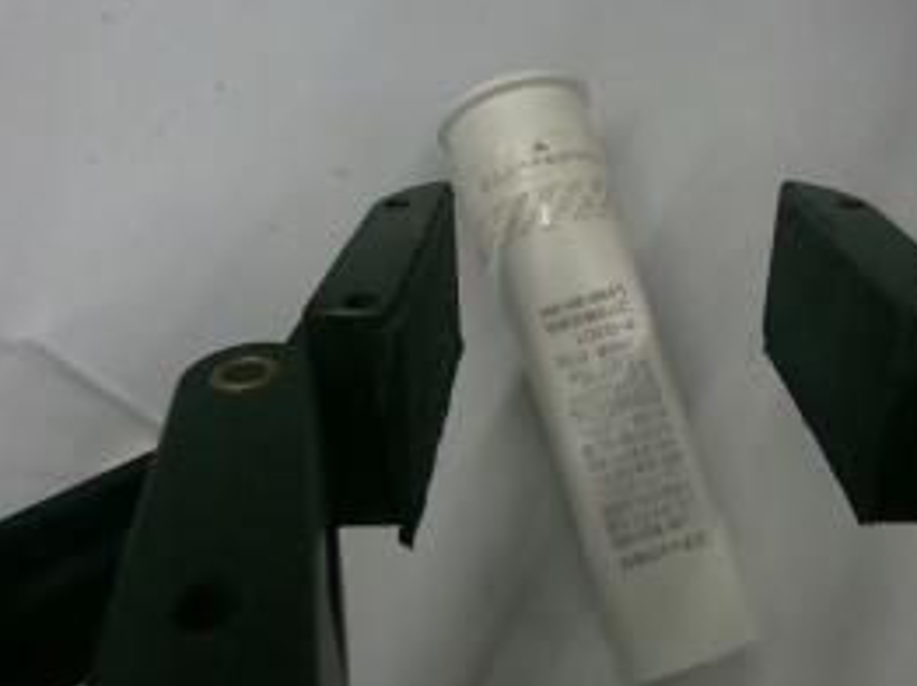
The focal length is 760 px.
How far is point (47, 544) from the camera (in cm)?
6.2
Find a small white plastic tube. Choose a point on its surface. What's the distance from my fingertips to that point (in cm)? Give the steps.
Where the fingertips would meet: at (597, 244), depth ≈ 10.8 cm
Small white plastic tube: at (593, 365), depth ≈ 11.1 cm
Forward = object depth − fingertip depth = 11.1 − 10.8 = 0.3 cm
Right of the fingertips ≈ 0.0 cm
Down from the fingertips ≈ 1.8 cm
Straight-line distance = √(forward² + right² + down²) = √(0.3² + 0.0² + 1.8²) = 1.8 cm
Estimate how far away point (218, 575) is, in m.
0.050
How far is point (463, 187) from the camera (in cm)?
12.5
